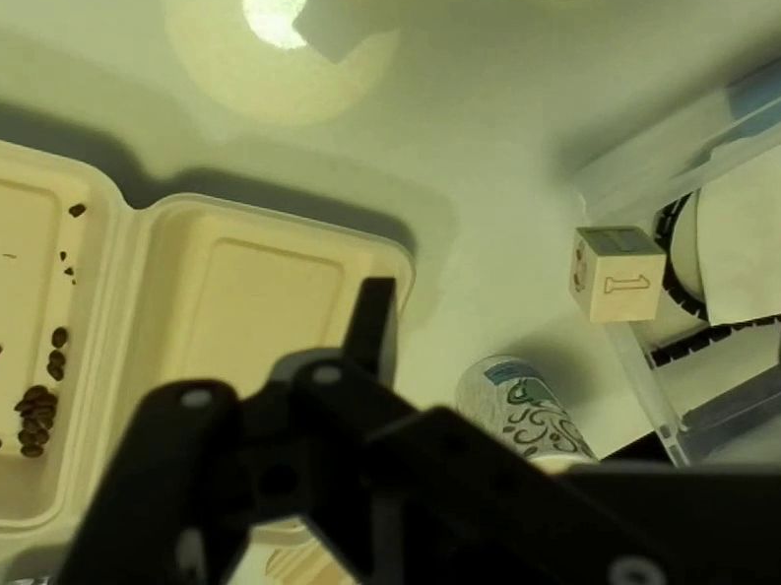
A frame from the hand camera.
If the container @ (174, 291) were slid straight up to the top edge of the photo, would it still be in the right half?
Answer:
no
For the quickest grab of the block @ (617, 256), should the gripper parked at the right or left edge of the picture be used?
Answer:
right
